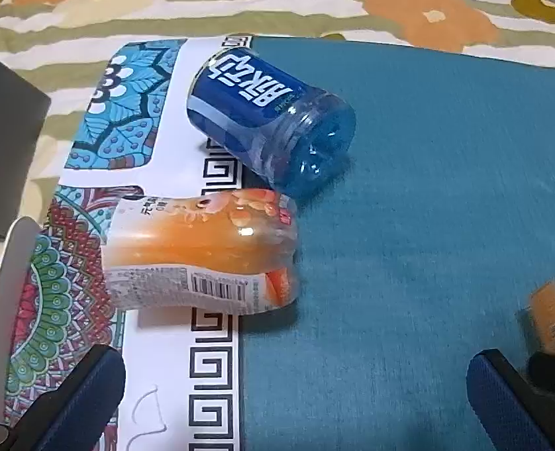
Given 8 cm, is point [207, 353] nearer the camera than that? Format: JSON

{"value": false}

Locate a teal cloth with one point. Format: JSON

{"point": [401, 239]}

